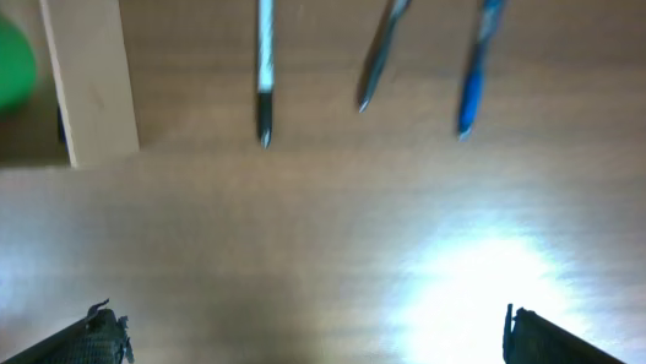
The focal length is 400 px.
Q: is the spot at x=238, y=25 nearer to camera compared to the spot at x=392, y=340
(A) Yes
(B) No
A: (A)
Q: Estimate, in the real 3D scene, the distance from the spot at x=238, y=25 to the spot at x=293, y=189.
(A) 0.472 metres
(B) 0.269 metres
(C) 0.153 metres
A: (C)
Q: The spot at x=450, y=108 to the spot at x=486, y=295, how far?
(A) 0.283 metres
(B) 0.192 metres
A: (B)
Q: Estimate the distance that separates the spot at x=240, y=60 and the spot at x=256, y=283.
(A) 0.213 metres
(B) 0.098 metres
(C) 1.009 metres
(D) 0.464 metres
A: (A)
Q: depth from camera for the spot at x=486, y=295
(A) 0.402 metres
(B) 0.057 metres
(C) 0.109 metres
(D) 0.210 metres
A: (A)
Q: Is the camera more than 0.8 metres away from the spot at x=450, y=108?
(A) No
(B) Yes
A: (A)
